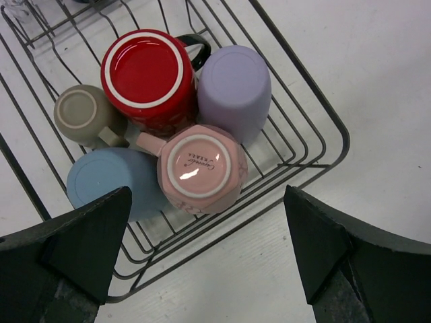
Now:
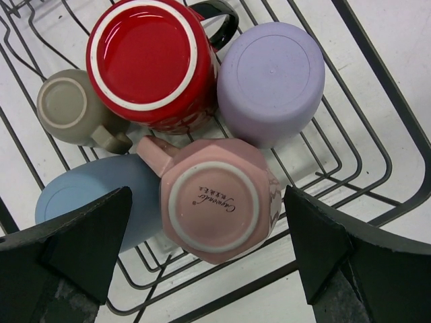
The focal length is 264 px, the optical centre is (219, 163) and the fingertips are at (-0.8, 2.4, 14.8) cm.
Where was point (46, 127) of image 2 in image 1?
[61, 130]
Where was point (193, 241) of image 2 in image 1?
[186, 191]
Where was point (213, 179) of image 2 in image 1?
[198, 147]
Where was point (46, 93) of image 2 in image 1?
[63, 101]
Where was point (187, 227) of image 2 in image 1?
[181, 182]
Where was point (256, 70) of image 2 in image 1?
[224, 75]
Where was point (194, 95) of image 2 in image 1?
[181, 98]
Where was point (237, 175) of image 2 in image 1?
[214, 143]
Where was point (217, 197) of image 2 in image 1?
[201, 160]
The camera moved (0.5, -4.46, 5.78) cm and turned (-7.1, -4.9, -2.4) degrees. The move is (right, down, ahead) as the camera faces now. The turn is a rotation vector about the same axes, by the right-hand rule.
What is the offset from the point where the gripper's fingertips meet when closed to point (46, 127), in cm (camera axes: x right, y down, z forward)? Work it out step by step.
Match in image 1: (61, 130)
Lens distortion: small
Corrected for the turn = (61, 130) rotated by (7.1, 4.9, 2.4) degrees = (89, 92)
Disparity in x = 89 − 46 = 43 px
Pixels from centre = 89 − 219 = -130 px
Depth = (focal length × move right − pixels from centre × move ahead) ÷ disparity = (264 × 0.5 − (-130) × 5.78) ÷ 43 = (132 − (-751.4)) ÷ 43 = 883.4 ÷ 43 = 20.5 cm
Right of the camera ≈ -13.6 cm
Down from the camera ≈ -2.9 cm
Offset = (right, down, depth) − fingertips = (-13.6, -2.9, 20.5) − (-0.8, 2.4, 14.8) = (-12.8, -5.3, 5.7) cm
Between the fingers? no
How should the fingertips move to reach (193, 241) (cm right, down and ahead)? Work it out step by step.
Match in image 1: (186, 191)
Lens distortion: small
Corrected for the turn = (186, 191) rotated by (7.1, 4.9, 2.4) degrees = (208, 157)
Disparity in y = 157 − 241 = -84 px
Pixels from centre = 157 − 163 = -6 px
Depth = (focal length × move down − pixels from centre × move ahead) ÷ disparity = (264 × (-4.46) − (-6) × 5.78) ÷ (-84) = (-1177.44 − (-34.68)) ÷ (-84) = -1142.76 ÷ (-84) = 13.6 cm
Right of the camera = (x − centre x) × depth ÷ focal length = (193 − 219) × 13.6 ÷ 264 = -1.3 cm
Down from the camera = (y − centre y) × depth ÷ focal length = (241 − 163) × 13.6 ÷ 264 = 4.0 cm
Offset = (right, down, depth) − fingertips = (-1.3, 4.0, 13.6) − (-0.8, 2.4, 14.8) = (-0.5, 1.6, -1.2) cm
Between the fingers? yes
